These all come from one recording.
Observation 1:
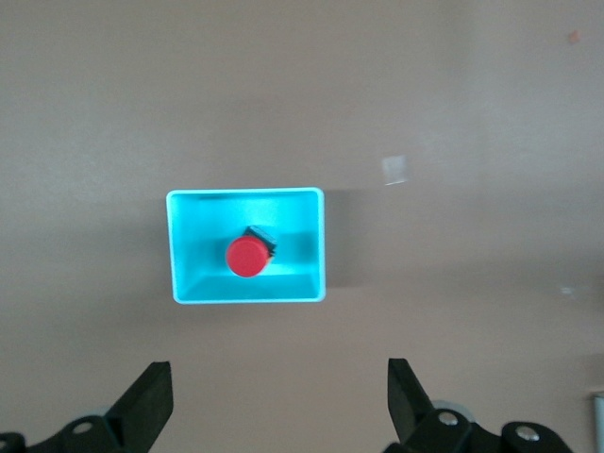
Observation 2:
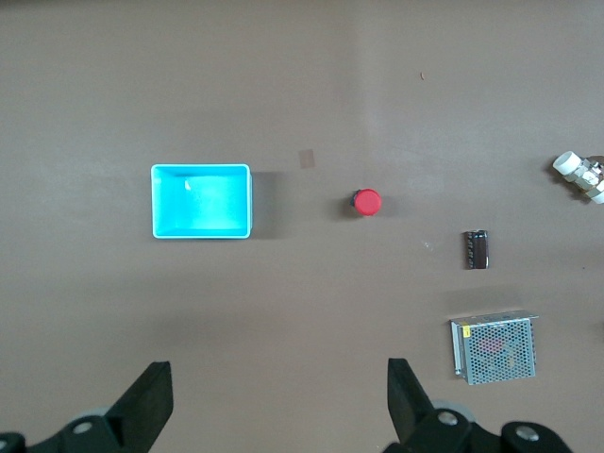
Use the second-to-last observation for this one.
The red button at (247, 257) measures 3.8cm across.
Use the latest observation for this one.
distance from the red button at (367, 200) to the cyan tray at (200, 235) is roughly 25.6cm
